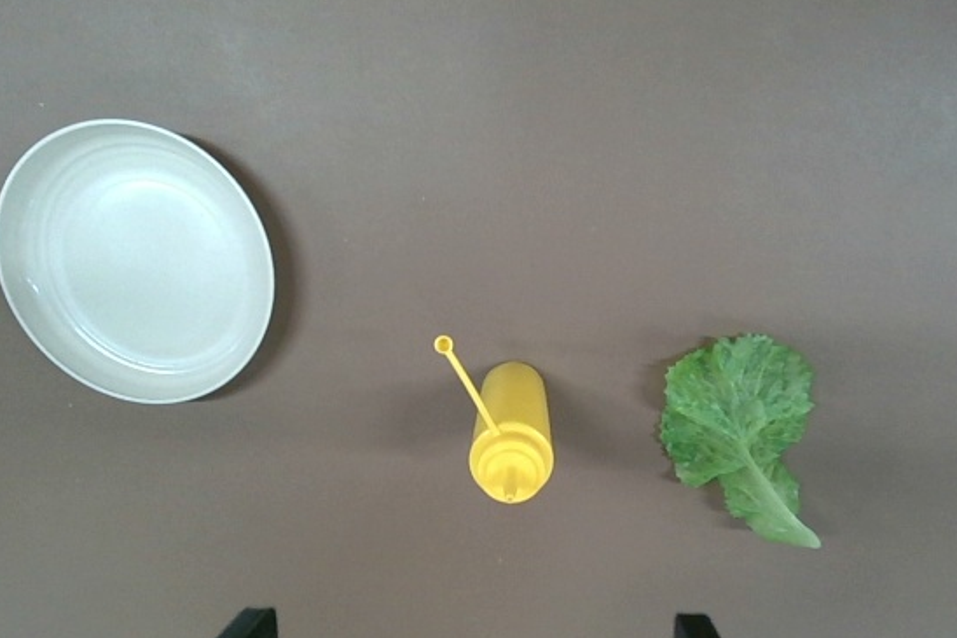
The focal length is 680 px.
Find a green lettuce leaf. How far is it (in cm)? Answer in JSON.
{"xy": [737, 395], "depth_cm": 49.2}
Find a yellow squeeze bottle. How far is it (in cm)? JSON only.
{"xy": [512, 448], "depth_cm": 37.1}
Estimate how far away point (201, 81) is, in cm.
45.9
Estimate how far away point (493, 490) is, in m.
0.37
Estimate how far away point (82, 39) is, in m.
0.45
